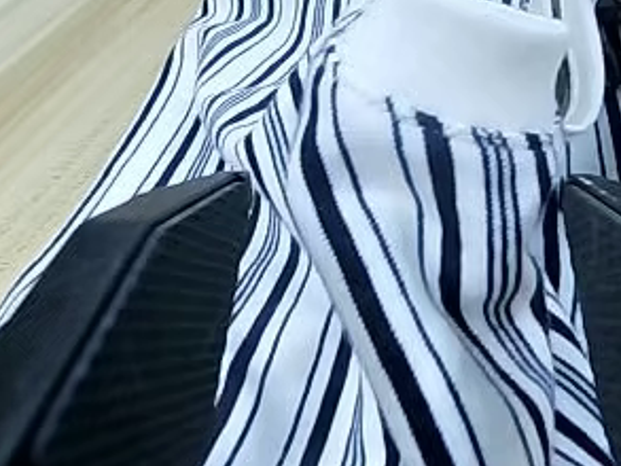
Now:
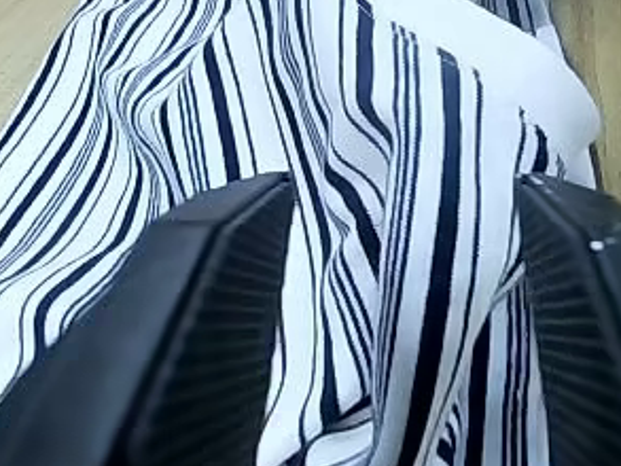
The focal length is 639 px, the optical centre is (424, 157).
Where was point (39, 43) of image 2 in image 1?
[160, 53]
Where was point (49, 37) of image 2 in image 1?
[170, 47]
